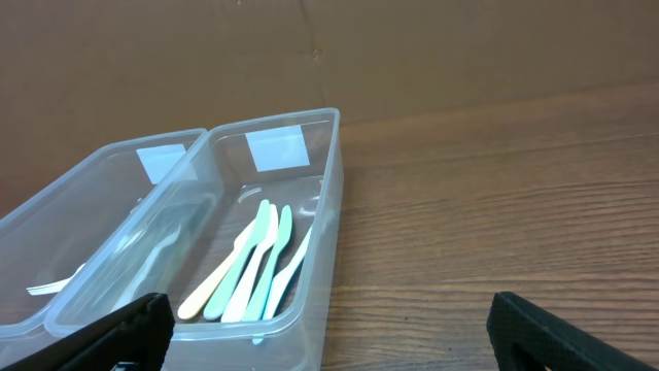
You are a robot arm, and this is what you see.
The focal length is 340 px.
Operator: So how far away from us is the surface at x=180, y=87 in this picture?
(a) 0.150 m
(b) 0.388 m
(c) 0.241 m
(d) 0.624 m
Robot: (d) 0.624 m
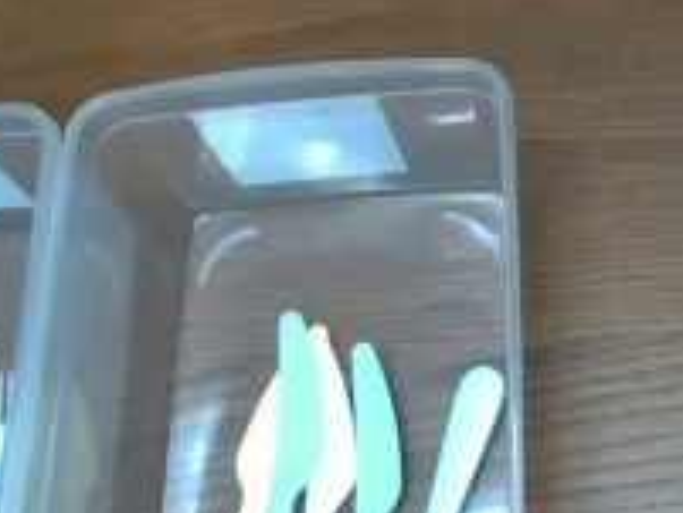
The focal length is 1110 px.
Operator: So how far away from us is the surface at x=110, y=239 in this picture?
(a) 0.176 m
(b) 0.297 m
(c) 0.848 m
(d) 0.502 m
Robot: (d) 0.502 m
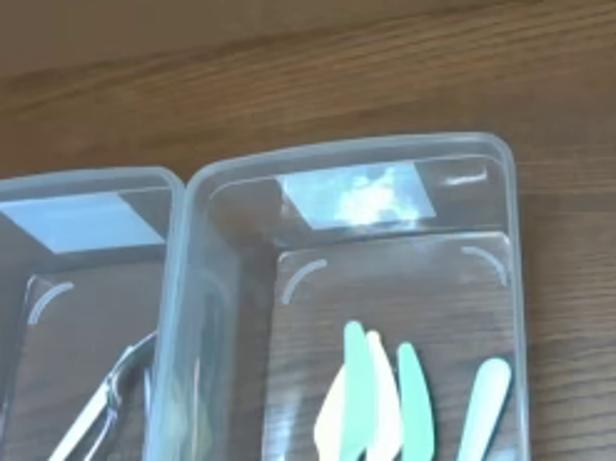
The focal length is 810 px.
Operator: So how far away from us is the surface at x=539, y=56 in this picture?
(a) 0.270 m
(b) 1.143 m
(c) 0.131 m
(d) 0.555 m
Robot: (d) 0.555 m
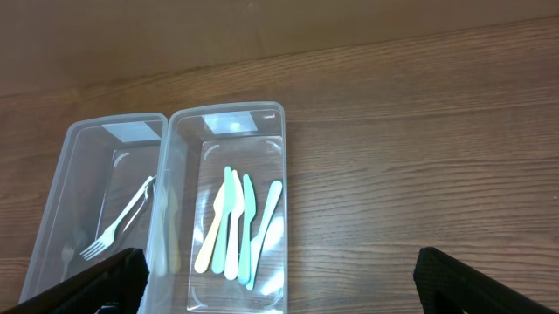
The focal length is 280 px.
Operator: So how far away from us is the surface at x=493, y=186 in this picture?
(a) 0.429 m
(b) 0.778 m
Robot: (a) 0.429 m
